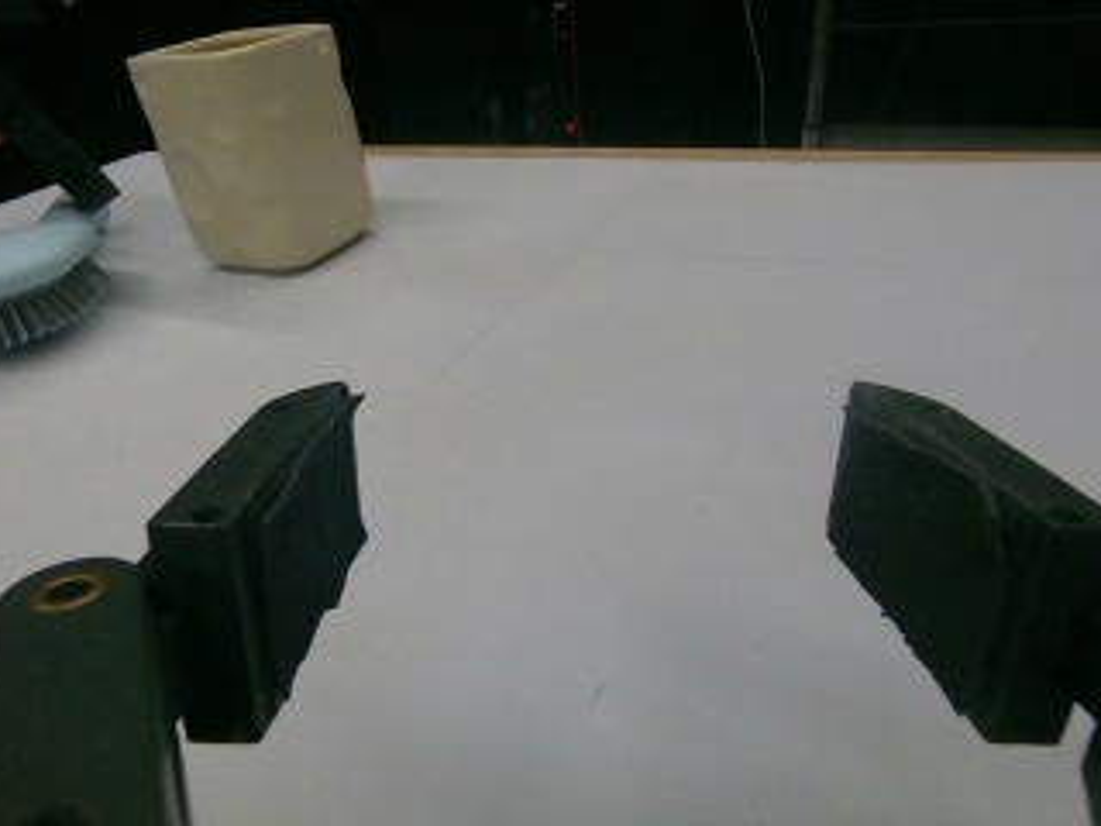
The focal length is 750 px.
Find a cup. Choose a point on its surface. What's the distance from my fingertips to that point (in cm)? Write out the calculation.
Where the fingertips would meet: pixel (594, 456), depth: about 11.2 cm
Cup: pixel (239, 91), depth: about 33.3 cm
Forward = object depth - fingertip depth = 33.3 - 11.2 = 22.1 cm
Right of the fingertips: about -14.2 cm
Down from the fingertips: about -15.1 cm
Total distance = sqrt(forward^2 + right^2 + down^2) = sqrt(22.1^2 + (-14.2)^2 + (-15.1)^2) = 30.3 cm
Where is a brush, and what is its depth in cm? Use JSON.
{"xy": [18, 283], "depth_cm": 31.7}
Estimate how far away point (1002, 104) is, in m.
1.356
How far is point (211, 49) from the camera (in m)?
0.392
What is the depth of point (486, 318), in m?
0.318
